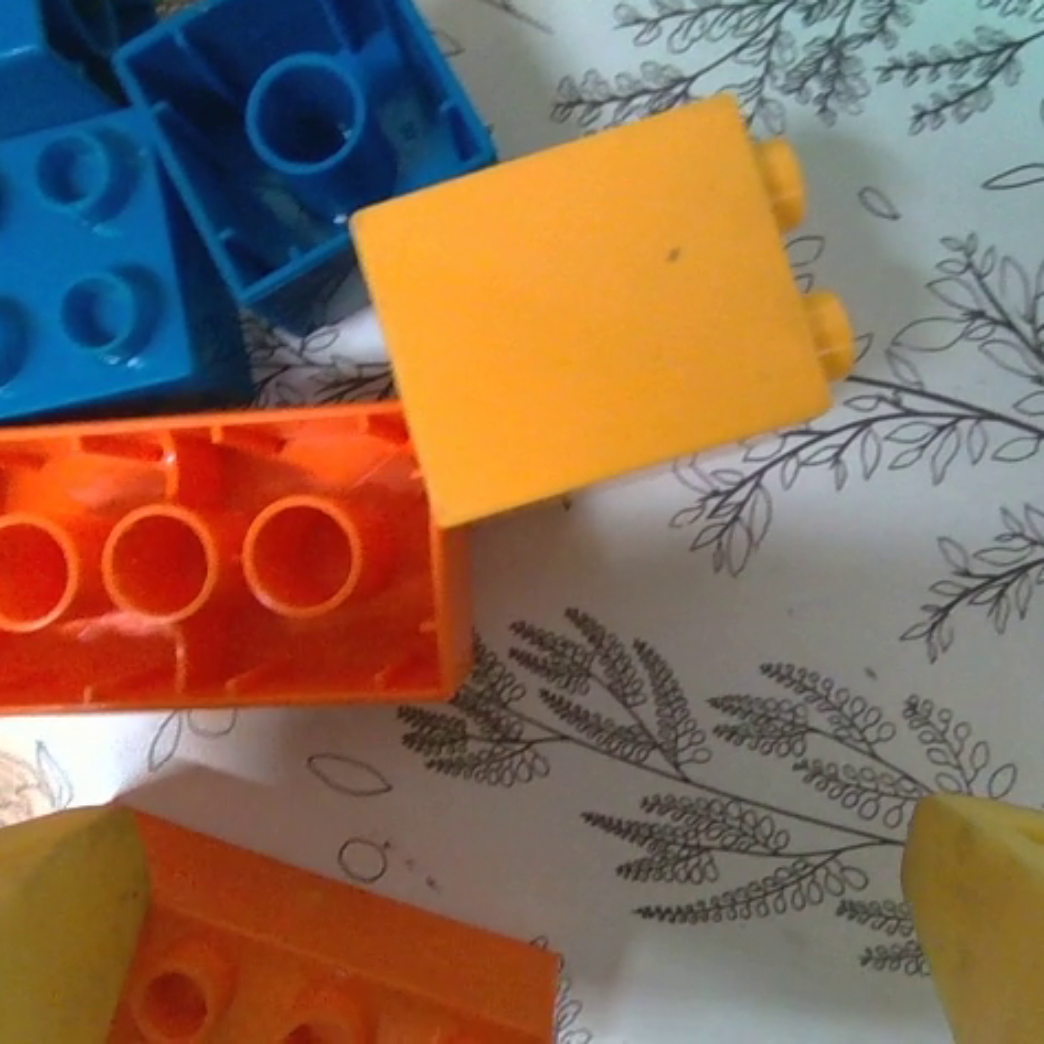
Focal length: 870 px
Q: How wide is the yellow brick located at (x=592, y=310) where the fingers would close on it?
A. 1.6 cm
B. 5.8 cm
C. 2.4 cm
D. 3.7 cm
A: D.
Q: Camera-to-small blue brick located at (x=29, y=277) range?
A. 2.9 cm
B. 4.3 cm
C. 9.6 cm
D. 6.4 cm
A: C.
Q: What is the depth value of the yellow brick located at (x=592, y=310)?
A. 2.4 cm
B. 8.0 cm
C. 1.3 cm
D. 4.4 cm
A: B.
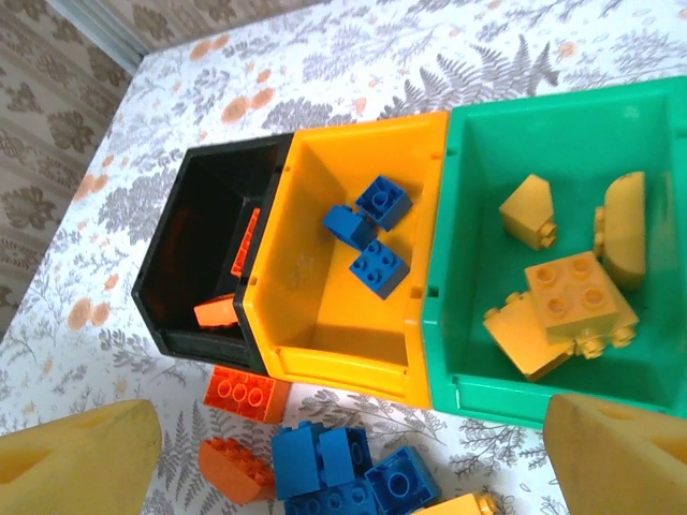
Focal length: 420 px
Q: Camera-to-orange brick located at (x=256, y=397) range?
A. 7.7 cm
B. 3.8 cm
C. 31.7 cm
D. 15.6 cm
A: C.
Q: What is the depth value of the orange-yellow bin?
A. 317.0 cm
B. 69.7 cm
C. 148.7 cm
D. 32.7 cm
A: D.
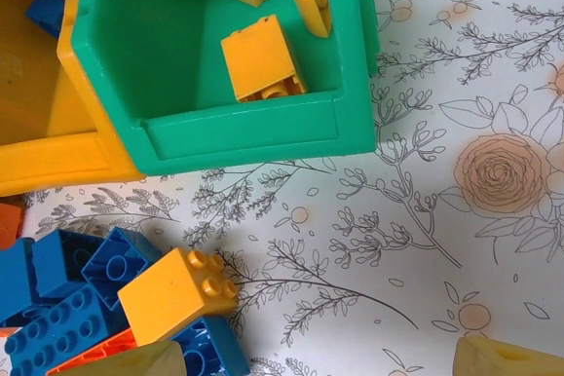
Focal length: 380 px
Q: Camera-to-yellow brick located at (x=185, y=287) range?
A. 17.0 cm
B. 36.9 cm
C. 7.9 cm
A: A.
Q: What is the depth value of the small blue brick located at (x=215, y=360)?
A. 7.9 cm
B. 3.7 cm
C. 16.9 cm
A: C.
